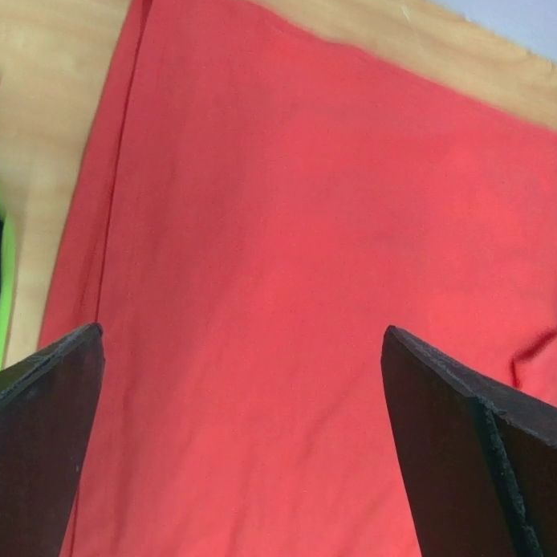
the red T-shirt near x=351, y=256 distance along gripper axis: 20.1 cm
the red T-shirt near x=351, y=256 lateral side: right
